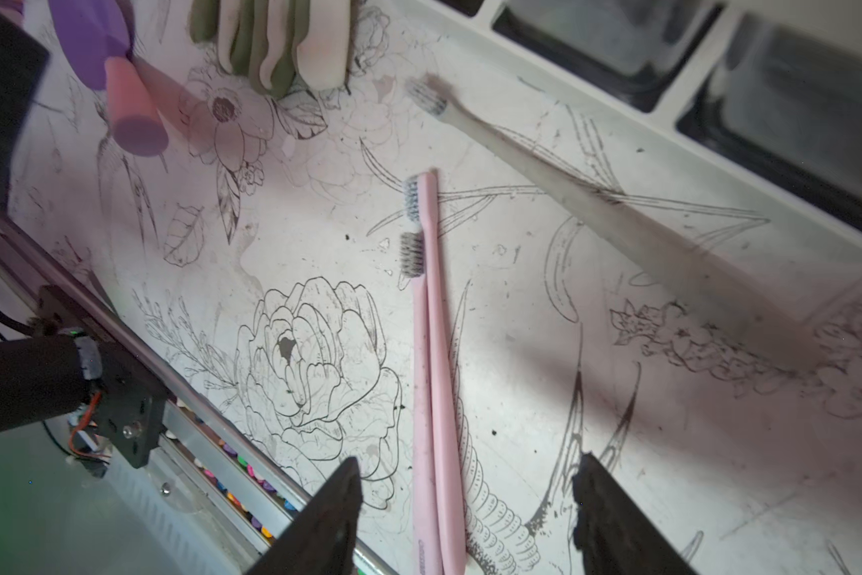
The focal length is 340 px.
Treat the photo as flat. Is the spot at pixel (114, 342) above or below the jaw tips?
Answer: above
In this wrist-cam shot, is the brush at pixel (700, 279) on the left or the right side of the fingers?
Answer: right
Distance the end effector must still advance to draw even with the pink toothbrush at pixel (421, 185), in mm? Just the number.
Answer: 98
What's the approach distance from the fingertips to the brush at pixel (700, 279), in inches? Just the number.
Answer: 1.8
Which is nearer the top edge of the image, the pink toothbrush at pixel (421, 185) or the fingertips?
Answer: the pink toothbrush at pixel (421, 185)
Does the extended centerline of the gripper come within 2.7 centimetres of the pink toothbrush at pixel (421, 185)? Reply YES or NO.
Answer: NO
